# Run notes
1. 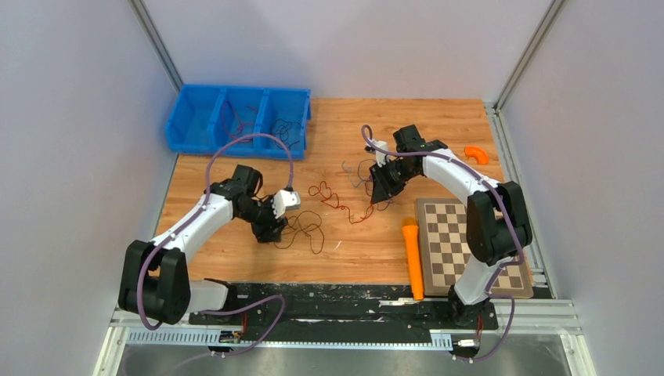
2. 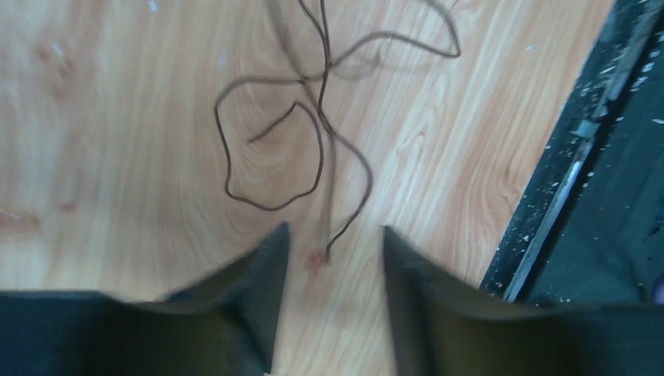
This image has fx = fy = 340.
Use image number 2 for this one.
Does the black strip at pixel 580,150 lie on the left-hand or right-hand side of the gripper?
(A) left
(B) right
(B) right

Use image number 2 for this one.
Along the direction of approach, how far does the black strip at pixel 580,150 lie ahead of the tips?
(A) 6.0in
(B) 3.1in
(B) 3.1in

